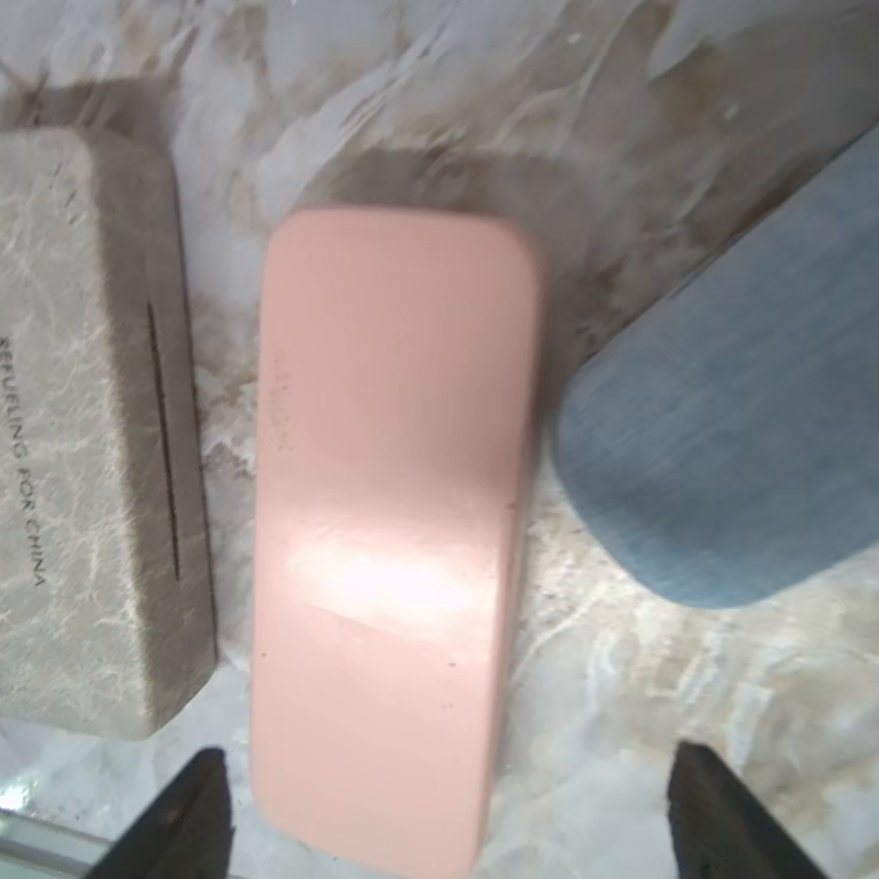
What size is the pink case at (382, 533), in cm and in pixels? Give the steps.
Physical span ≈ 15.9 cm
Edges: (353, 860), (412, 210)
Span in the image = √((412 - 353)² + (860 - 210)²) = 653 px
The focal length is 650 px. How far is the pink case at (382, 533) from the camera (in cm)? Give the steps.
Distance from the camera = focal length × physical span / span in the image = 650 × 15.9 / 653 = 15.8 cm
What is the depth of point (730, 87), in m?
0.148
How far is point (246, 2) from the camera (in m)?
0.176
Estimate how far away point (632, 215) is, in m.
0.158
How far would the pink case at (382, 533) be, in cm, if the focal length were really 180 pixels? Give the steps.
Distance from the camera = focal length × physical span / span in the image = 180 × 15.9 / 653 = 4.4 cm
